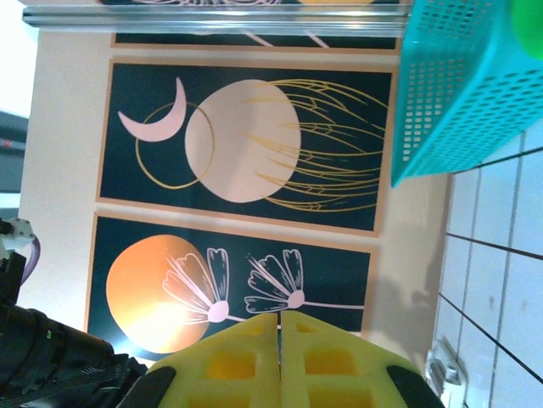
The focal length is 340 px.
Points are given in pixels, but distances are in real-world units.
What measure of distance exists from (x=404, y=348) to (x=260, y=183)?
42.9 centimetres

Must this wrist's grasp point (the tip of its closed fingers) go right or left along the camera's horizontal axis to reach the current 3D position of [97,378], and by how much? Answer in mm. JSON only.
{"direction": "left", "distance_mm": 136}

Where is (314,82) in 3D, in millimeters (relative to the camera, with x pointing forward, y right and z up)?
(673, 87, 250)

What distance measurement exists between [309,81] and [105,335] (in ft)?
2.380

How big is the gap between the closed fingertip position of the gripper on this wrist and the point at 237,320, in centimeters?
65.6

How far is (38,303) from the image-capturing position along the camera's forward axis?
801mm

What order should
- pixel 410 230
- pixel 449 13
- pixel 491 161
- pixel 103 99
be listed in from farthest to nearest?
1. pixel 103 99
2. pixel 410 230
3. pixel 449 13
4. pixel 491 161

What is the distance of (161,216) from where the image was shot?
74.3 centimetres

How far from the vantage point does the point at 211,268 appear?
72.2cm

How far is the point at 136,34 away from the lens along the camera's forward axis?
744 millimetres

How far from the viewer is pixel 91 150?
30.40 inches

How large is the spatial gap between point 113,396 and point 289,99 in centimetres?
58.1

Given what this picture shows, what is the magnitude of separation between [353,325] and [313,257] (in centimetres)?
15.6

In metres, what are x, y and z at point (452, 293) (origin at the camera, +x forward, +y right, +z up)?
(0.496, 0.271, -0.128)

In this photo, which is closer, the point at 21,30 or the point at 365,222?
the point at 365,222

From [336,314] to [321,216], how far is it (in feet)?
0.647

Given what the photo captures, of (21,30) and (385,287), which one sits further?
(21,30)

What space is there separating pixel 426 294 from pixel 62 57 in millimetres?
953

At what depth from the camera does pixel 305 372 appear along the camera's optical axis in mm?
63

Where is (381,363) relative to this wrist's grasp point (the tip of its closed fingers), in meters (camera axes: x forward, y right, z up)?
(-0.029, 0.019, 0.005)

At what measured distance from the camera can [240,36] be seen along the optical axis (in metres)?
0.699

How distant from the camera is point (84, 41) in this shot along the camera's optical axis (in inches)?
30.27

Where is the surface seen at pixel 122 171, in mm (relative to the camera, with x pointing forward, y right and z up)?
(759, -338, 82)

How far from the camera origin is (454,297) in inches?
19.19

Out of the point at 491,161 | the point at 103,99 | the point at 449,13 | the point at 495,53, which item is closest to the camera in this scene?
the point at 495,53

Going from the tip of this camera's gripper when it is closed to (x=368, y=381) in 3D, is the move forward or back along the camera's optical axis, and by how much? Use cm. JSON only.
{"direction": "back", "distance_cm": 3.4}

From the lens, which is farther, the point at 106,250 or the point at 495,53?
the point at 106,250
